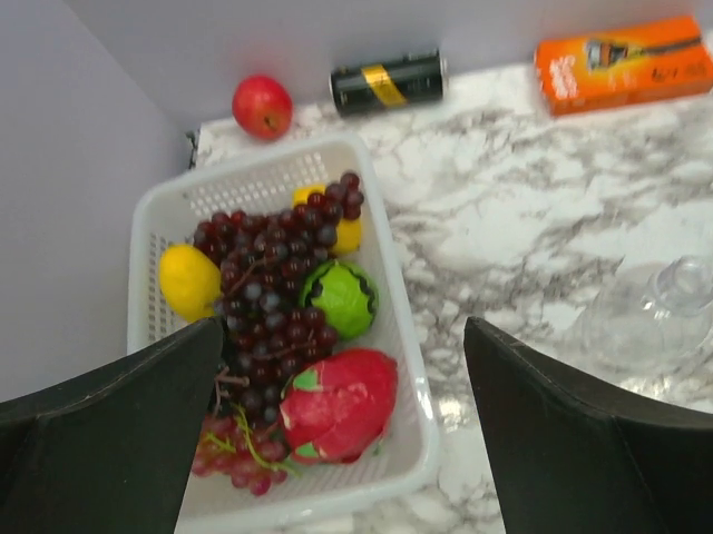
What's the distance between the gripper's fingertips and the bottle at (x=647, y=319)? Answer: 22.0 centimeters, roughly.
